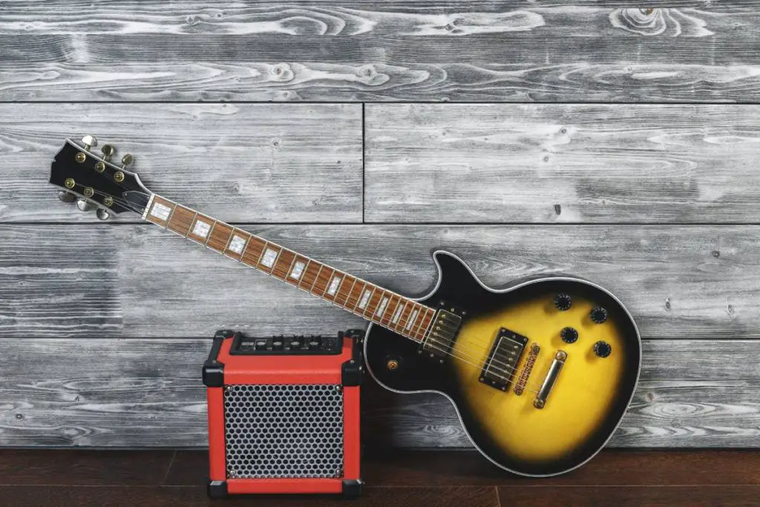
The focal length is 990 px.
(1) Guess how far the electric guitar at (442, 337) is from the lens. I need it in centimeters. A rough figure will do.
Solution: 151 cm or so.
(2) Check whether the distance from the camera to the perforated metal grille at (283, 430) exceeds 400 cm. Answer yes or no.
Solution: no
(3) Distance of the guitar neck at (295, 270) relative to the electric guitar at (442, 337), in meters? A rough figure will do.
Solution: Estimated: 0.25 m.
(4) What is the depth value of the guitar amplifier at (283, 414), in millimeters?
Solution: Somewhere near 1484 mm.
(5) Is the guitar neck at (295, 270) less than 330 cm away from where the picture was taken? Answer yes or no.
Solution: yes
